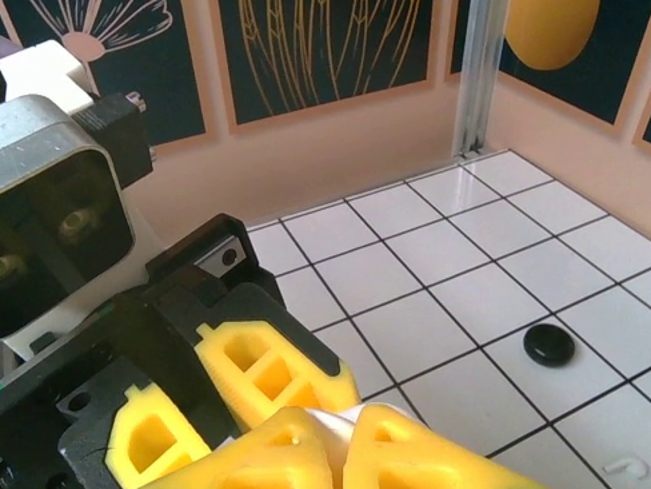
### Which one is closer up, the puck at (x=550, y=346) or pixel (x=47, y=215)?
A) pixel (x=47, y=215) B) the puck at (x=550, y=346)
A)

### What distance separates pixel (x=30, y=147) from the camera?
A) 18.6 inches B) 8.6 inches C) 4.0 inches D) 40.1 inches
C)

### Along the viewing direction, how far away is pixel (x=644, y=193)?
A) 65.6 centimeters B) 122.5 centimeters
A)

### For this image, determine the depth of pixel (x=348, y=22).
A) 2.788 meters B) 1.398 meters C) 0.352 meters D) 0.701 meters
D)

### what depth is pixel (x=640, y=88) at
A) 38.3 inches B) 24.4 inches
B)

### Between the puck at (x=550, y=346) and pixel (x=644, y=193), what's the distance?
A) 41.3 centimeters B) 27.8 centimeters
B)

